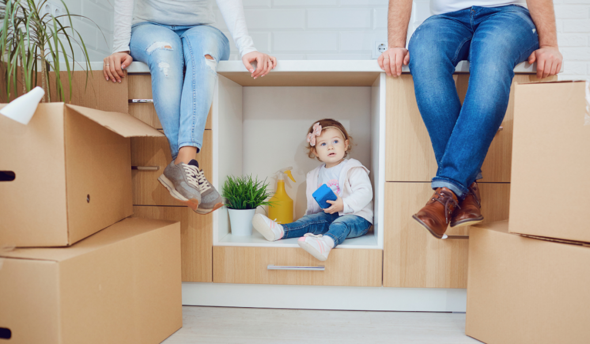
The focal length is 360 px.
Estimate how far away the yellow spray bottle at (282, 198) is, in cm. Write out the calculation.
Endpoints: (282, 168), (280, 223)
Physical span ≈ 22.4 cm
Span in pixels = √((282 − 280)² + (223 − 168)²) = 55 px
Distance = focal length × physical span ÷ span in pixels = 360 × 22.4 ÷ 55 = 146.6 cm
